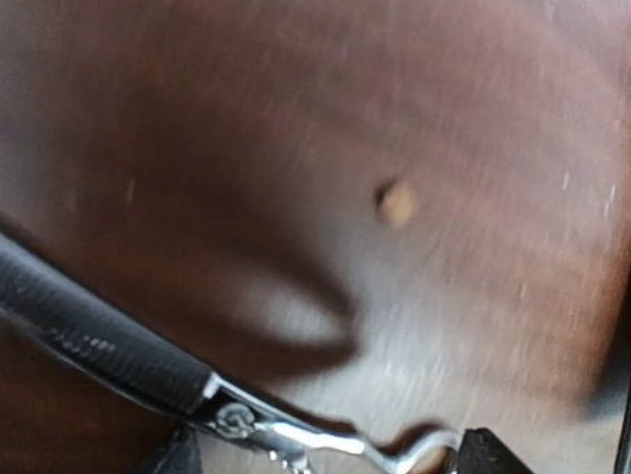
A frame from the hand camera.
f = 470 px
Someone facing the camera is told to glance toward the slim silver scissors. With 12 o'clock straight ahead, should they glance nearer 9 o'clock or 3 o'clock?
3 o'clock
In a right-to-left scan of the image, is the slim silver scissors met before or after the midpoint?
after
